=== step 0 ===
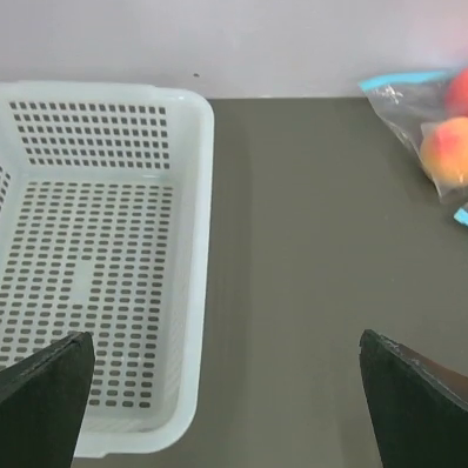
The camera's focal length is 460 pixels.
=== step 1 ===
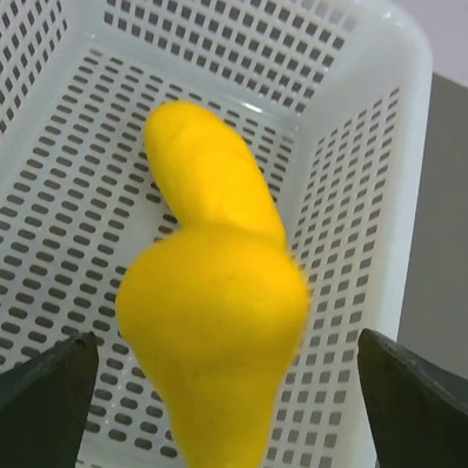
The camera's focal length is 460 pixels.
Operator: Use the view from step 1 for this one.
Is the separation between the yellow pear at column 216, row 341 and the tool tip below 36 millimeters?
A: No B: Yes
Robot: A: No
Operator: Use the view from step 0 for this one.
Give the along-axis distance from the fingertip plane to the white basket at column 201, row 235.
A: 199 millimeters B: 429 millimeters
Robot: A: 199 millimeters
